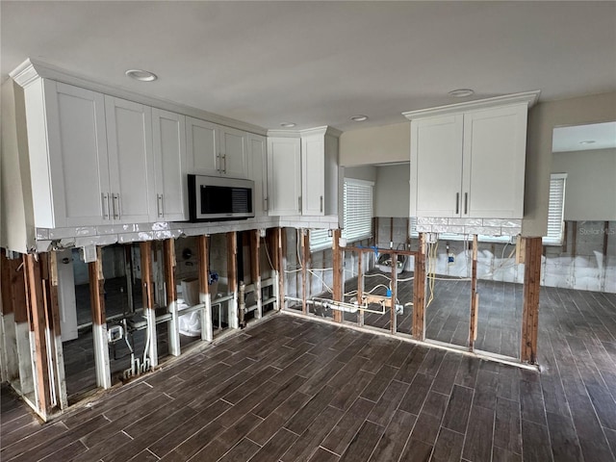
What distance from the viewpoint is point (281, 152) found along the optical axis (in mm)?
4125

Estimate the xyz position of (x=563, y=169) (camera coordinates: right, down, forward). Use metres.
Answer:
(5.09, -1.22, 6.22)

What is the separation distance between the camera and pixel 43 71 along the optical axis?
2109mm

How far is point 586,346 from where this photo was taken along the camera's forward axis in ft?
12.2

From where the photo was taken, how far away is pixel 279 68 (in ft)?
7.18

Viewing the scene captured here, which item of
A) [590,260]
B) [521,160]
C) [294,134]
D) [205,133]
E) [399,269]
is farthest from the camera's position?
[399,269]

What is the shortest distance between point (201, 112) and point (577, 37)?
2987 millimetres

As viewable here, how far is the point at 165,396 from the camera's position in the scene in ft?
9.12

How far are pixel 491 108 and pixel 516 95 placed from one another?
223 millimetres

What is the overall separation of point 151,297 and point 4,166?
1.60 m

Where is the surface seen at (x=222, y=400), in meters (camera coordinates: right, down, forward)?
(-0.74, 1.47, 2.70)

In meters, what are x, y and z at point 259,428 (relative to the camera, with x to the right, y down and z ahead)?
(-0.37, 1.50, 2.36)

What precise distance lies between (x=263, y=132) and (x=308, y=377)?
2914 millimetres

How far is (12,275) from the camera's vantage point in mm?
2779

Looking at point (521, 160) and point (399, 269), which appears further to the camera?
point (399, 269)

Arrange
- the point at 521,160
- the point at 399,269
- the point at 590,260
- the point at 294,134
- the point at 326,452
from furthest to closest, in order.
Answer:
the point at 399,269, the point at 590,260, the point at 294,134, the point at 521,160, the point at 326,452

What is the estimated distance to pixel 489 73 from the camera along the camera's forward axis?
2285 millimetres

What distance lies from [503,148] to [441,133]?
59 centimetres

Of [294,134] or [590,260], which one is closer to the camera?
[294,134]

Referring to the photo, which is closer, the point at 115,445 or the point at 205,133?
the point at 115,445

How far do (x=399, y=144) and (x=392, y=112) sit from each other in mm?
536

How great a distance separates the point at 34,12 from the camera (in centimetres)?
152

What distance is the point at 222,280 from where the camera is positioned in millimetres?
4777
